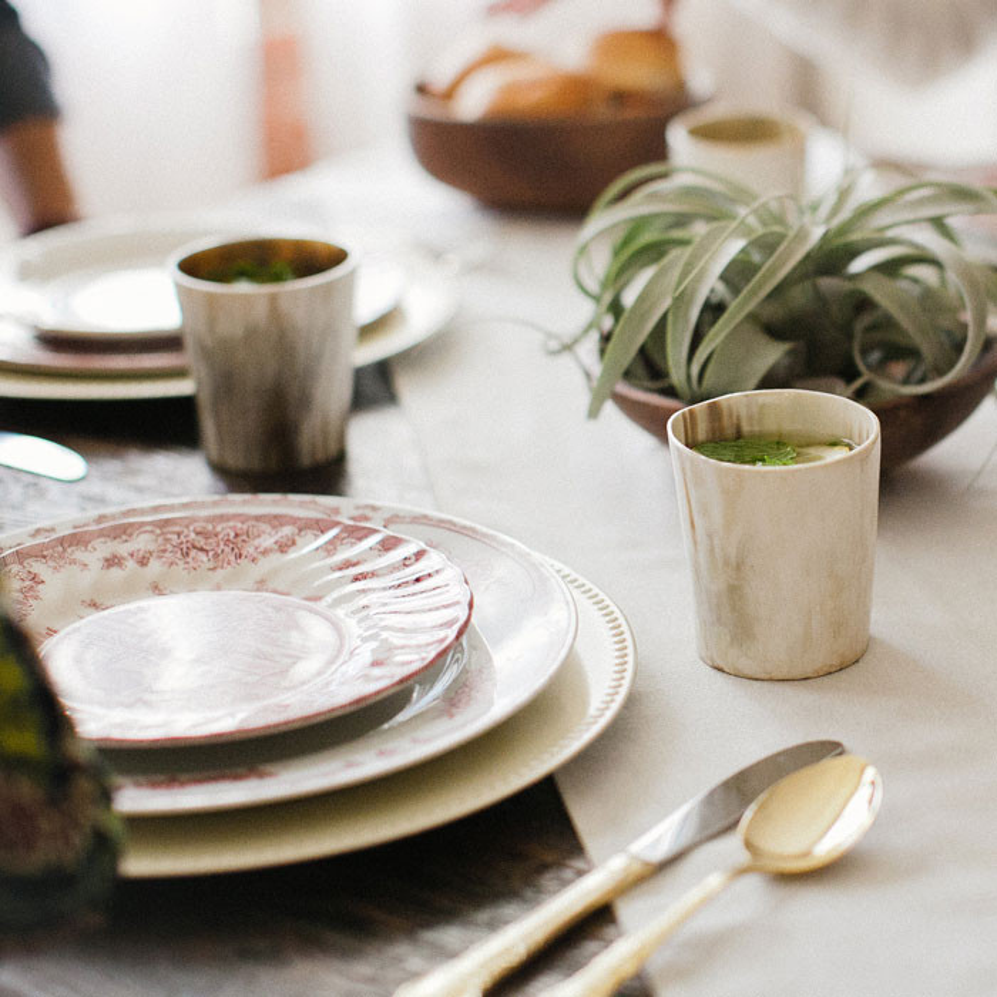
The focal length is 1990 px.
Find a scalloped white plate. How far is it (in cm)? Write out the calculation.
Position in the image: (415, 786)
Endpoints: (128, 876), (633, 675)
Size in the image = √((633 - 128)² + (876 - 675)²) = 544 px
Physical size ≈ 21.5 cm
Depth = focal length × physical size / size in the image = 1990 × 21.5 / 544 = 78.6 cm
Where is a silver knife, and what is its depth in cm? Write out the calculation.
Position in the image: (617, 873)
Endpoints: (395, 993), (835, 741)
Size in the image = √((835 - 395)² + (993 - 741)²) = 507 px
Physical size ≈ 19.5 cm
Depth = focal length × physical size / size in the image = 1990 × 19.5 / 507 = 76.5 cm
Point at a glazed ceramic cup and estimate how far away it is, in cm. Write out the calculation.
Position in the image: (779, 534)
Endpoints: (771, 392), (788, 677)
Size in the image = √((788 - 771)² + (677 - 392)²) = 286 px
Physical size ≈ 12.3 cm
Depth = focal length × physical size / size in the image = 1990 × 12.3 / 286 = 85.6 cm
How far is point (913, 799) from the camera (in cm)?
80.8
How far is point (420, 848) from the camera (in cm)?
78.8
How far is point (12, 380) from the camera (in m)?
1.130
